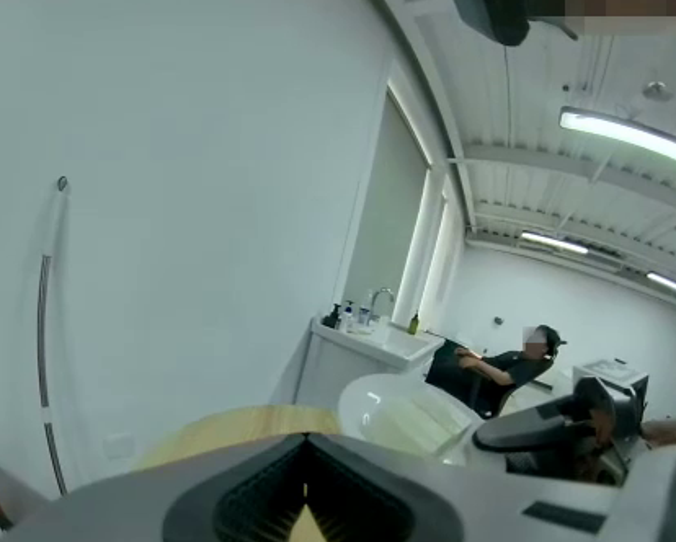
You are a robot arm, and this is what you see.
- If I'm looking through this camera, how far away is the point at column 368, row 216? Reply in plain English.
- Maybe 1.66 m.
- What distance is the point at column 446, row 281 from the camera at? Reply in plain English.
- I'd estimate 4.09 m.
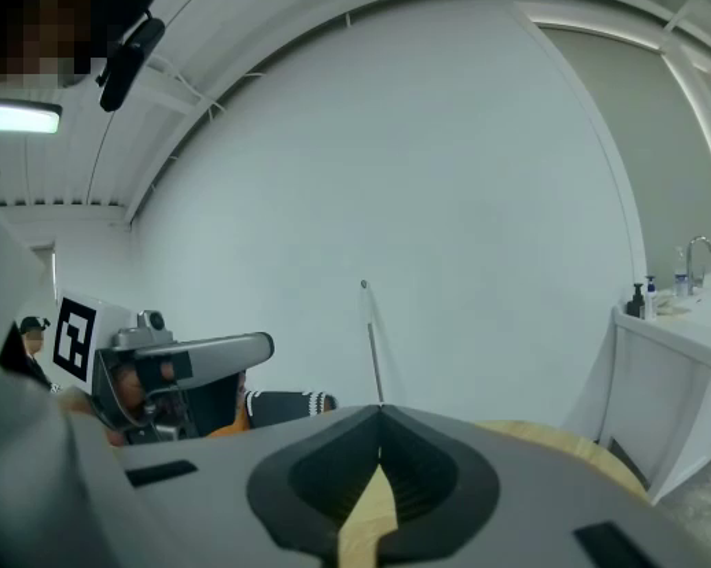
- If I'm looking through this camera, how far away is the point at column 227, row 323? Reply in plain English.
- Maybe 1.25 m.
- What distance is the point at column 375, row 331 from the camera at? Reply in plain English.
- I'd estimate 0.85 m.
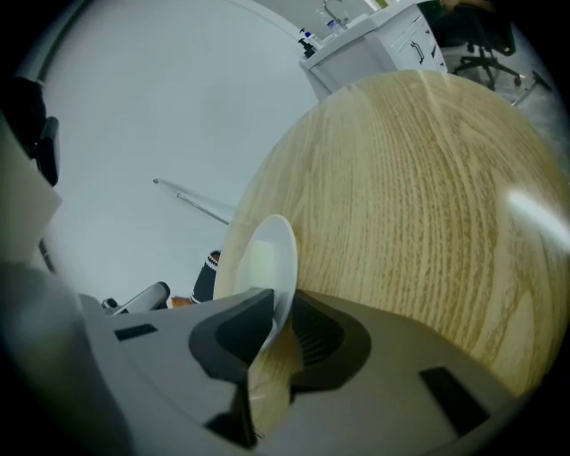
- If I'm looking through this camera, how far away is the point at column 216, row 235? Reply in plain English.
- Maybe 0.87 m.
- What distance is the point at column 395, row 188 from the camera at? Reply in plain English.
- I'd estimate 0.08 m.
